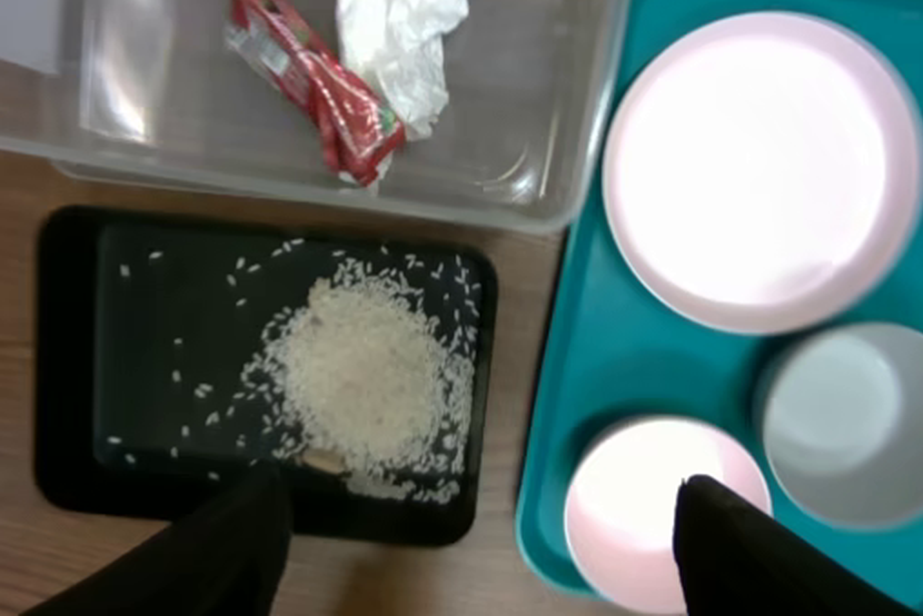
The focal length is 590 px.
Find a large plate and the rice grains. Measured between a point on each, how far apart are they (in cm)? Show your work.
Large plate: pixel (767, 169), depth ≈ 36.1 cm
Rice grains: pixel (367, 371), depth ≈ 37.8 cm
Gap in the image plane ≈ 27.9 cm
Depth gap = 37.8 - 36.1 = 1.7 cm
Total distance = √(gap in the image plane² + depth gap²) = √(27.9² + 1.7²) = 28.0 cm
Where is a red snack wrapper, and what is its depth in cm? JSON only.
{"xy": [311, 80], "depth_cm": 30.9}
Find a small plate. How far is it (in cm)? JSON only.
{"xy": [656, 526], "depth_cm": 38.7}
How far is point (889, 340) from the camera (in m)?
0.347
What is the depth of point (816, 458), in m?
0.380
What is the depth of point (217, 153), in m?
0.365
